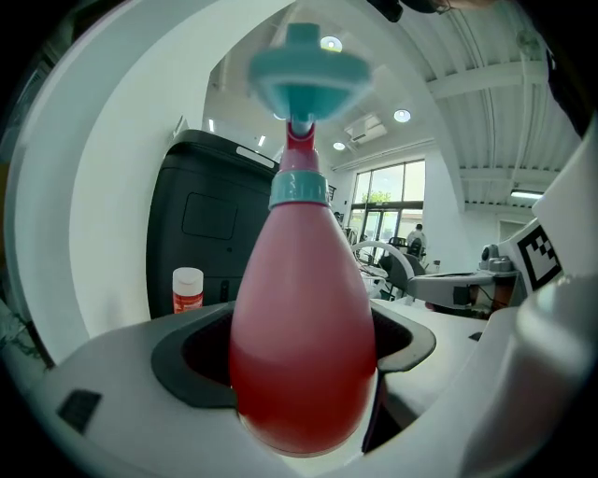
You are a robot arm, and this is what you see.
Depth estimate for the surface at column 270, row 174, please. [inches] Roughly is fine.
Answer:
19 inches
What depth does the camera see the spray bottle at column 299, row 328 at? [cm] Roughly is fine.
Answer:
6 centimeters
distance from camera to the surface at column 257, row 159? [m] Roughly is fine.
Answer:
0.41 meters
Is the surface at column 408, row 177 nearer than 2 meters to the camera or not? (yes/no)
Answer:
No
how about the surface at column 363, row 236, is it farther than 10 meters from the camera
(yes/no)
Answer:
No
